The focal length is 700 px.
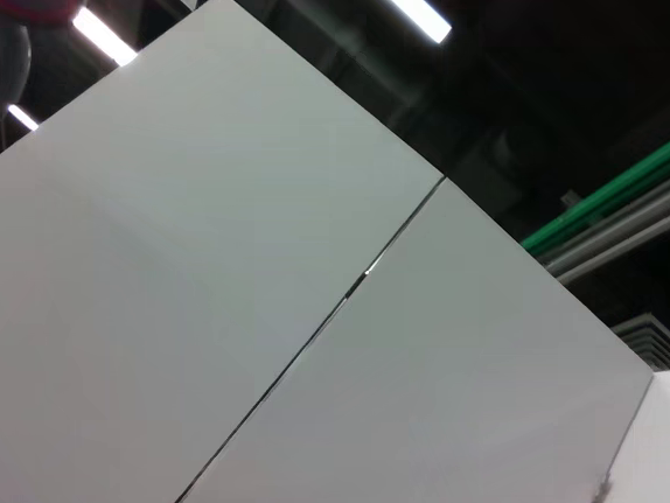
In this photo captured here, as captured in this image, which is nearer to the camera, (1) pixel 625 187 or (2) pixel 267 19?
(1) pixel 625 187

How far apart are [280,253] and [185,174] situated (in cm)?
14.5

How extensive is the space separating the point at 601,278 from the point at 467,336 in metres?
2.529

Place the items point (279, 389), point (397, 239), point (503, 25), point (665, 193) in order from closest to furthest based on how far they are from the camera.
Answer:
point (279, 389)
point (397, 239)
point (665, 193)
point (503, 25)

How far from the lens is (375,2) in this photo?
115.69 inches

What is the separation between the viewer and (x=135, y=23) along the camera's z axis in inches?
143.10

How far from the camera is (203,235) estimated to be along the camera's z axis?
80.8 cm

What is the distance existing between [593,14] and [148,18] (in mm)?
2103

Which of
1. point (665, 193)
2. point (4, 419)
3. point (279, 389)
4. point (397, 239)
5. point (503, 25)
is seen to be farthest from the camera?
point (503, 25)

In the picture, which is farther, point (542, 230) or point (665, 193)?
point (542, 230)

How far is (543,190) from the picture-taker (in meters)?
3.193

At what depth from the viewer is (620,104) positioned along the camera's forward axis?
2.857 metres

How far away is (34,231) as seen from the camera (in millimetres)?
742

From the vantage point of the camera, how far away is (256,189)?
85.3 centimetres

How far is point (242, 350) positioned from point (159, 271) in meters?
0.126

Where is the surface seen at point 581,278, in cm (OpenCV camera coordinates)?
(99.3, 10.8, 285.5)

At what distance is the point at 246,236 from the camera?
0.827 meters

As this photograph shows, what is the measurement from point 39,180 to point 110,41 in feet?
10.259

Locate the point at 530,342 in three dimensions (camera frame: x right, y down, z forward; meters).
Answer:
(0.255, 0.119, 0.922)

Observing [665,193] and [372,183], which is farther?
[665,193]

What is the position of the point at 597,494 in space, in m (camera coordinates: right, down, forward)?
(0.327, 0.303, 0.889)

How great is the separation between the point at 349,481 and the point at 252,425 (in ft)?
0.407

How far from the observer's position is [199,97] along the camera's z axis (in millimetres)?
873
